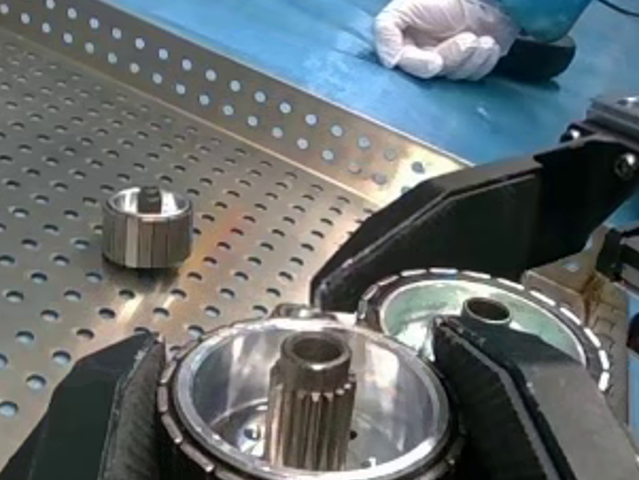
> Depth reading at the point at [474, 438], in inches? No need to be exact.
3 inches.
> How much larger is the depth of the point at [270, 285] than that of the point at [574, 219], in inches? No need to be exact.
7 inches.
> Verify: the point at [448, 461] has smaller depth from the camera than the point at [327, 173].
Yes.
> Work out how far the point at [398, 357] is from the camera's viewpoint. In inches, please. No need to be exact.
4 inches.
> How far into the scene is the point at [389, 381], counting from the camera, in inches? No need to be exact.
4 inches.
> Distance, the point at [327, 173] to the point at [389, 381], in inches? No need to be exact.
14 inches.
